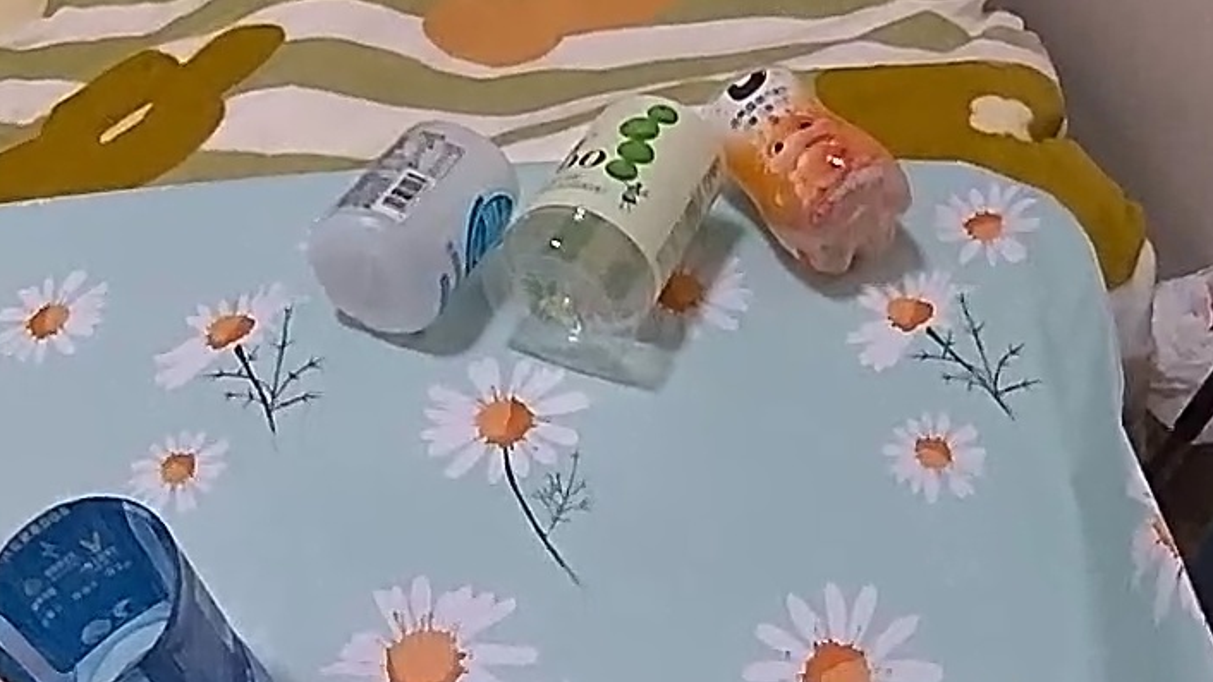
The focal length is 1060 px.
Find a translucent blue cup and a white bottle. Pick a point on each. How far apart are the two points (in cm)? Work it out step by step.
Translucent blue cup: at (100, 624), depth ≈ 31.9 cm
White bottle: at (404, 236), depth ≈ 39.5 cm
Offset across the image ≈ 16.6 cm
Depth offset = 39.5 - 31.9 = 7.6 cm
Total distance = √(offset across the image² + depth offset²) = √(16.6² + 7.6²) = 18.3 cm
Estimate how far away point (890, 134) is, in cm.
62.2
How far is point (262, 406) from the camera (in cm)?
41.5
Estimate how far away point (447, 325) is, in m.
0.44
